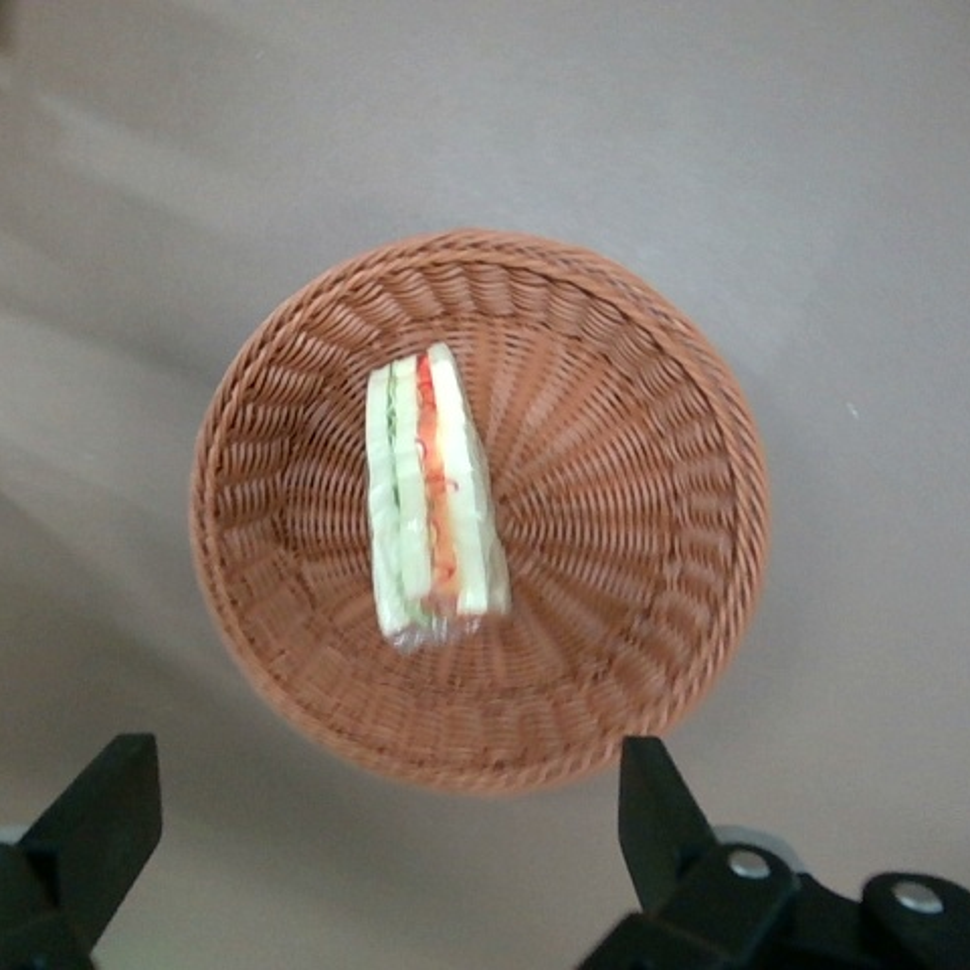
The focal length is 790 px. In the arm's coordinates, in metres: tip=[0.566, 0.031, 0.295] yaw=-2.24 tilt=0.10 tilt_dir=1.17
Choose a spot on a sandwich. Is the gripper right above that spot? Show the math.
Sandwich: pixel (435, 494)
Going straight down, the gripper lands at: (461, 537)
Gap right in the picture ≈ -0.013 m
Gap up in the picture ≈ 0.016 m
Picture right, in the arm's axes = (cos(yaw), sin(yaw)) = (cos(-2.24), sin(-2.24)) = (-0.620, -0.784)
Picture up, in the arm's axes = (-sin(yaw), cos(yaw)) = (0.784, -0.620)
Move = gap right × picture right + gap up × picture up = -0.013 × (-0.620, -0.784) + 0.016 × (0.784, -0.620) = (0.021, 0.000) m
Target = tip + move = (0.566, 0.031) + (0.021, 0.000) = (0.587, 0.031) m
Length of the move = √(0.021² + 0.000²) = 0.021 m
Lined up (within 0.02 m)? 0.021 ≥ 0.02, so no
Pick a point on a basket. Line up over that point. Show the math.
Basket: pixel (651, 506)
Going straight down, the gripper lands at: (461, 537)
Gap right in the picture ≈ 0.095 m
Gap up in the picture ≈ -0.006 m, after correcting for the viewing angle (in raw pixels, the point is above the landing spot)
Picture right, in the arm's axes = (cos(yaw), sin(yaw)) = (cos(-2.24), sin(-2.24)) = (-0.620, -0.784)
Picture up, in the arm's axes = (-sin(yaw), cos(yaw)) = (0.784, -0.620)
Move = gap right × picture right + gap up × picture up = 0.095 × (-0.620, -0.784) + (-0.006) × (0.784, -0.620) = (-0.064, -0.071) m
Target = tip + move = (0.566, 0.031) + (-0.064, -0.071) = (0.502, -0.040) m
Length of the move = √((-0.064)² + (-0.071)²) = 0.096 m
Lined up before moving (within 0.02 m)? 0.096 ≥ 0.02, so no
